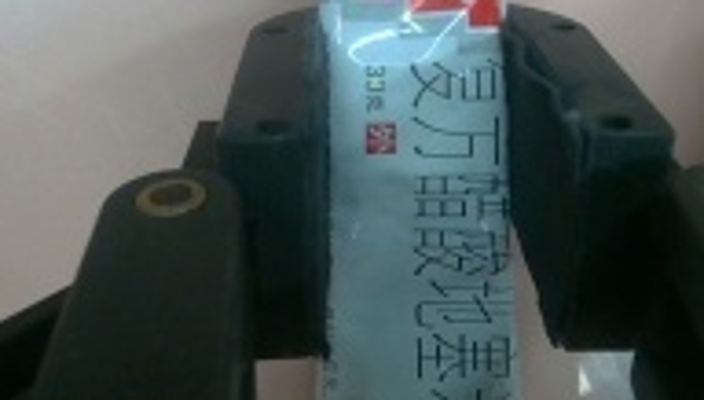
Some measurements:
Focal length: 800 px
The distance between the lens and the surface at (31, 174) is 112 millimetres.
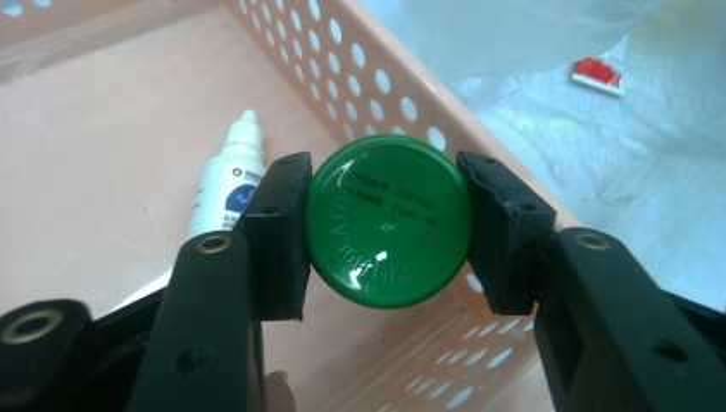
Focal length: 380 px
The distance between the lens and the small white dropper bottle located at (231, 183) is 157 millimetres.
